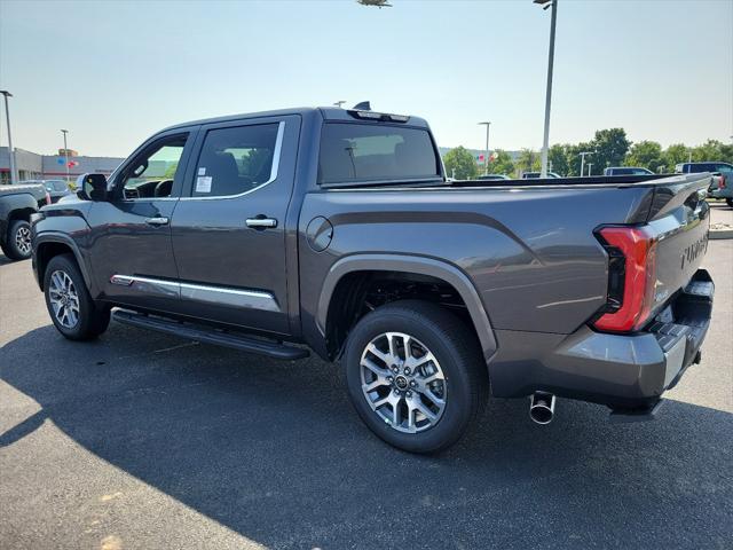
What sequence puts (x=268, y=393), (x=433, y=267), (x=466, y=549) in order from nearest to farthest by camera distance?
1. (x=466, y=549)
2. (x=433, y=267)
3. (x=268, y=393)

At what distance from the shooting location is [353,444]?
3.24 meters

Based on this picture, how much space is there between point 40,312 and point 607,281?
257 inches

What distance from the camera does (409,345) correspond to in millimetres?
3018

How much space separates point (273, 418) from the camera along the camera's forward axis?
359 cm

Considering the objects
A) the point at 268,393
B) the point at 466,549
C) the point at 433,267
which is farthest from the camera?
the point at 268,393

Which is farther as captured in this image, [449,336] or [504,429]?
[504,429]

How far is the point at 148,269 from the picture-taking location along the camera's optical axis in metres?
4.36

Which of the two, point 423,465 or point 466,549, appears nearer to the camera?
point 466,549

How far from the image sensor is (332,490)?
108 inches

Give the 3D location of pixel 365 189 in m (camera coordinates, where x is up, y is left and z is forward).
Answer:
(0.50, 0.00, 3.29)

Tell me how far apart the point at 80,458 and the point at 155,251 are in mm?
1664

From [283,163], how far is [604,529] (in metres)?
2.65

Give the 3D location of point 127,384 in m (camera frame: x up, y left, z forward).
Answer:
(-0.82, 1.80, 4.19)

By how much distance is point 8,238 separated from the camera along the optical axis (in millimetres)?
10805

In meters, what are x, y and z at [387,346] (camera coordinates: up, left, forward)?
(-0.40, -0.12, 3.14)

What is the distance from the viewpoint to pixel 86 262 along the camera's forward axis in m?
4.90

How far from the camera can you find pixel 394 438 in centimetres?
311

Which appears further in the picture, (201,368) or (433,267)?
(201,368)

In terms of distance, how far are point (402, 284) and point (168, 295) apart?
1933 millimetres

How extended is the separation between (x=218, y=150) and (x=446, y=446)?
257 cm

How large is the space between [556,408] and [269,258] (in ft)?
6.94

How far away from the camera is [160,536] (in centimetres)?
242
